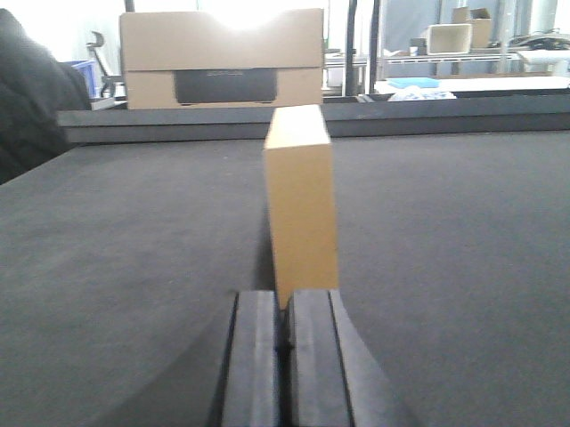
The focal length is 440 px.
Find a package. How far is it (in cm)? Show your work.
Pixel: (302, 205)
Edges: (268, 208), (334, 204)
Span in the image = √((334 − 268)² + (208 − 204)²) = 66 px
Physical span ≈ 5.0 cm
Depth = focal length × physical span ÷ span in the image = 440 × 5.0 ÷ 66 = 33.3 cm
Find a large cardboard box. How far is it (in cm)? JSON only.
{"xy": [223, 58], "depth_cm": 118.4}
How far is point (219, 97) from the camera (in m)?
1.22
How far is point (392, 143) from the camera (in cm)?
95.5
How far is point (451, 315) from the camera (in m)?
0.37
